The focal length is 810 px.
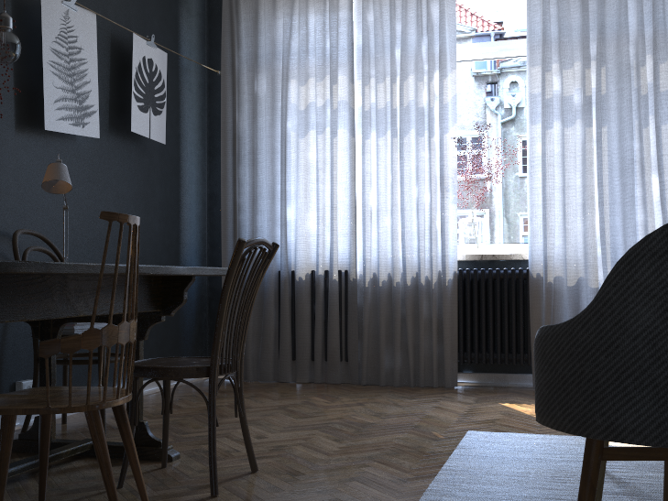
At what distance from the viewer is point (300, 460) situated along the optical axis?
120 inches

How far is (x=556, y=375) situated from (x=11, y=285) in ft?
4.86

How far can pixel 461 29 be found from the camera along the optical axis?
5.51 meters

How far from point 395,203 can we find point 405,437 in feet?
6.60

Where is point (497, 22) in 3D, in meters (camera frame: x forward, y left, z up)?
(5.44, -1.09, 1.52)

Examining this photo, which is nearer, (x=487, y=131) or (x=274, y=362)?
(x=487, y=131)

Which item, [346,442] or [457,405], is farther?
[457,405]

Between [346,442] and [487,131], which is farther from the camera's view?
[487,131]

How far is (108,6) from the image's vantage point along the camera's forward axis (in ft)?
15.1

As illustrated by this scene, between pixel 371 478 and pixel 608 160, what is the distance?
286 cm

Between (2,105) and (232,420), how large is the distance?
181 centimetres

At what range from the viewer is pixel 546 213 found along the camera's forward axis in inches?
192

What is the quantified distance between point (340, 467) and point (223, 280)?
9.05ft

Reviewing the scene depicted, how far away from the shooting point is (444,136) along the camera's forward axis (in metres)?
5.08

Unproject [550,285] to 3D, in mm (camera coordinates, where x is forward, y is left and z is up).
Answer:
(4865, -1296, -209)

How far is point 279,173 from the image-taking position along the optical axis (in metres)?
5.47

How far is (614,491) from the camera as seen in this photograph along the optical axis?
2546 mm

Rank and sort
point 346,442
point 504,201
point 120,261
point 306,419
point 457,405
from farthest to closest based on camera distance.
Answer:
point 504,201, point 120,261, point 457,405, point 306,419, point 346,442

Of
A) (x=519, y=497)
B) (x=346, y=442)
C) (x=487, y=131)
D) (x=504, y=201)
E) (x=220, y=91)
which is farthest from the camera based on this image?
(x=220, y=91)

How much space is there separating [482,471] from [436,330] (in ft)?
7.40

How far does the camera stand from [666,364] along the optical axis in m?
1.51

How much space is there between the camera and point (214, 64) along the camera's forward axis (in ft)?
19.0

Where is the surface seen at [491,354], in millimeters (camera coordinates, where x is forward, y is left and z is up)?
(5014, -974, -646)
